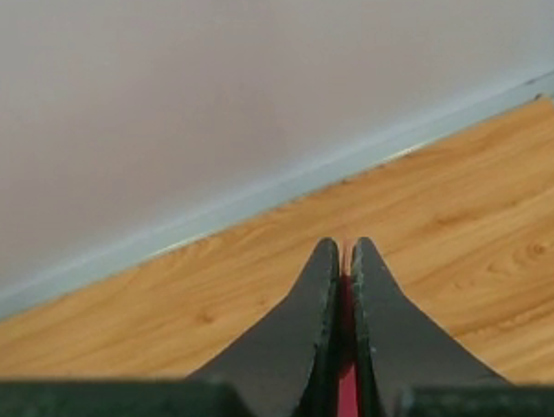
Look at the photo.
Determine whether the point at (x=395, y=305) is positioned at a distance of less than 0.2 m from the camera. Yep
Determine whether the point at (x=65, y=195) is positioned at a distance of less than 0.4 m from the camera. Nope
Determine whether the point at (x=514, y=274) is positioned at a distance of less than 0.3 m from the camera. Nope
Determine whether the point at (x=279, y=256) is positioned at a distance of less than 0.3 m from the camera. Nope
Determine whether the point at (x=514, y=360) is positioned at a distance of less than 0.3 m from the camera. Nope
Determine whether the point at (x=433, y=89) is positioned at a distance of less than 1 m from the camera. Yep
